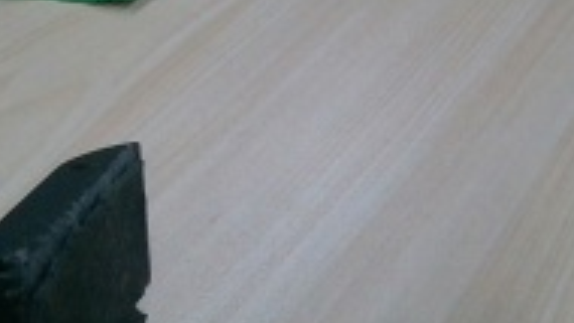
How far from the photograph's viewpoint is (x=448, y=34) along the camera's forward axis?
0.723 ft

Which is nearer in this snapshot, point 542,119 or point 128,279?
point 128,279

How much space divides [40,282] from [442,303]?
0.114 meters

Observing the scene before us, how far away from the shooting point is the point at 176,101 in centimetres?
20.5

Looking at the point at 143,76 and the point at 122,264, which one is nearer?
the point at 122,264

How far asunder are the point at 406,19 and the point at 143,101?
94mm

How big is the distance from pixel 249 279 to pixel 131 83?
0.262 feet

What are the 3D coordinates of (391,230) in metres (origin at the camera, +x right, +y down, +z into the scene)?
(0.028, 0.018, 0.174)

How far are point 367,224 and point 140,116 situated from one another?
77 millimetres

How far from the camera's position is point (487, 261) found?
0.168 meters

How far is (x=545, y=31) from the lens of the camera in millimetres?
221

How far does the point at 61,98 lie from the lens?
8.15 inches

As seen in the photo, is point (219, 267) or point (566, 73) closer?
point (219, 267)

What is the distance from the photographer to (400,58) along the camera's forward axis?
214 millimetres

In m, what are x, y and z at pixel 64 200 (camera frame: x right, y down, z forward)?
(-0.026, 0.005, 0.080)

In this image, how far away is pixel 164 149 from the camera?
0.193 meters

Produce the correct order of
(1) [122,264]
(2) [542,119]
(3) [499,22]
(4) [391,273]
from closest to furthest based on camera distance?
1. (1) [122,264]
2. (4) [391,273]
3. (2) [542,119]
4. (3) [499,22]

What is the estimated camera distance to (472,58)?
21.3 cm

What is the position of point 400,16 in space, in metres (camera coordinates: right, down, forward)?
(0.040, -0.051, 0.227)

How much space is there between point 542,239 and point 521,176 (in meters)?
0.021

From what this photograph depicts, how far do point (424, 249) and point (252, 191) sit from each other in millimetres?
49

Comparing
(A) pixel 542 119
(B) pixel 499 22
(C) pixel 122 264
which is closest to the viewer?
(C) pixel 122 264

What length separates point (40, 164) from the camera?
0.191 metres
